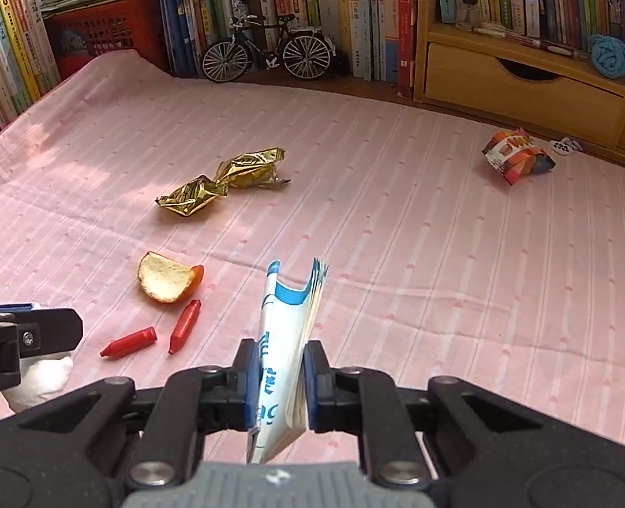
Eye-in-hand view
Guess how far the point at 289,129 is from the lens.
A: 1.30 m
B: 0.78 m
C: 0.47 m
D: 2.16 m
C: 0.47 m
Guess how far the small colourful snack wrapper at 519,156 is from the lens.
A: 0.38 m
B: 0.70 m
A: 0.38 m
Guess how far the point at 428,10 is from the lens.
A: 0.24 m
B: 0.41 m
C: 0.71 m
B: 0.41 m
